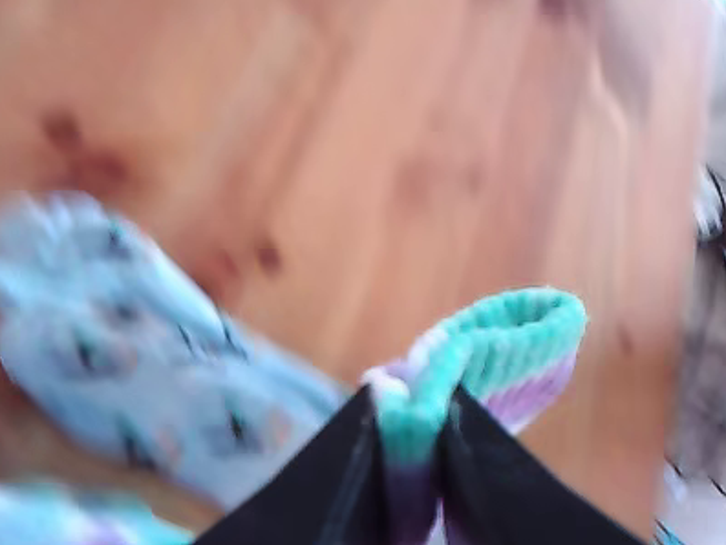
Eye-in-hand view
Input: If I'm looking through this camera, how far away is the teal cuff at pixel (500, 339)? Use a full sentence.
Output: The teal cuff at pixel (500, 339) is at a depth of 13.5 centimeters.
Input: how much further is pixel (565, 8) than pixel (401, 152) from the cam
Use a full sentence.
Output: The distance from the camera to pixel (565, 8) exceeds that to pixel (401, 152) by 8.5 centimeters.
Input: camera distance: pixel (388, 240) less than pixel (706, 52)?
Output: yes
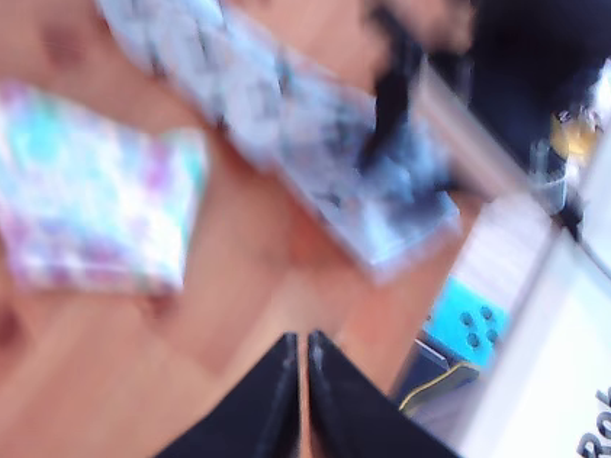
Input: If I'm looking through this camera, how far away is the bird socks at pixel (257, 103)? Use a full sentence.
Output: The bird socks at pixel (257, 103) is at a depth of 39.5 centimeters.
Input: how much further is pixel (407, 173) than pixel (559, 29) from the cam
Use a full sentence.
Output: The distance from the camera to pixel (407, 173) exceeds that to pixel (559, 29) by 14.4 centimeters.
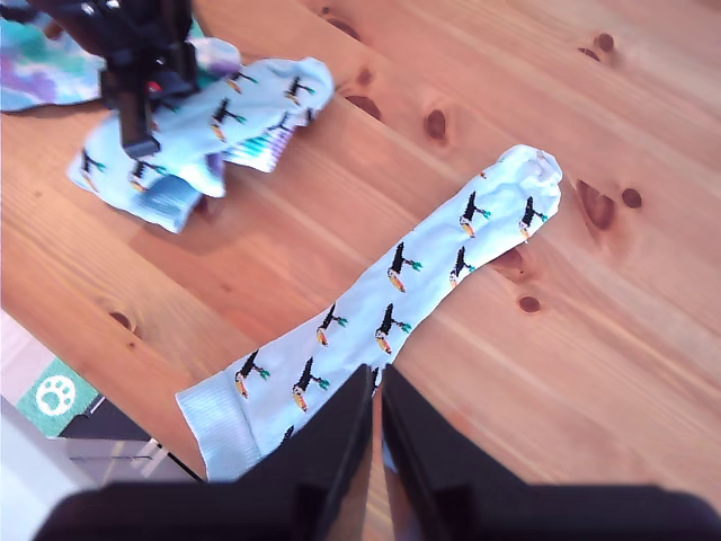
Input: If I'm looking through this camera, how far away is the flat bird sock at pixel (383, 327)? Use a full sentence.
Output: The flat bird sock at pixel (383, 327) is at a depth of 32.7 centimeters.
